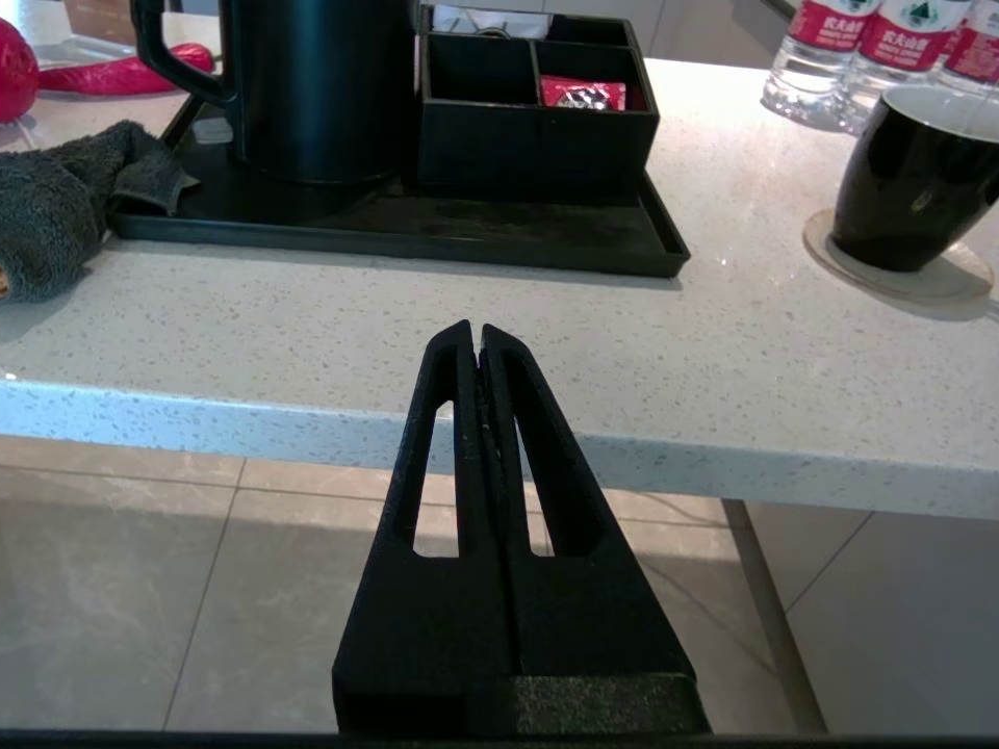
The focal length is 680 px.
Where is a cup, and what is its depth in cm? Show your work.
Location: (921, 187)
Edges: (882, 270), (976, 93)
Span in pixels = √((976 - 882)² + (270 - 93)²) = 200 px
Physical span ≈ 12.7 cm
Depth = focal length × physical span / span in pixels = 680 × 12.7 / 200 = 43.2 cm
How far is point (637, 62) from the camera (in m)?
0.497
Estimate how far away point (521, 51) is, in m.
0.501
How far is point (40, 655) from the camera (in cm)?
111.8
